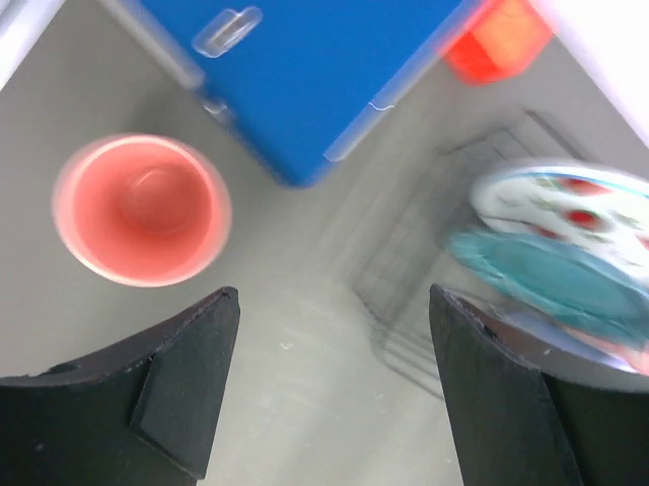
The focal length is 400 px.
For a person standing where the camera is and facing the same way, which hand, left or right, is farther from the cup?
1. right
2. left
1.
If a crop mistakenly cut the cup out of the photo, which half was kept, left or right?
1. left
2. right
2.
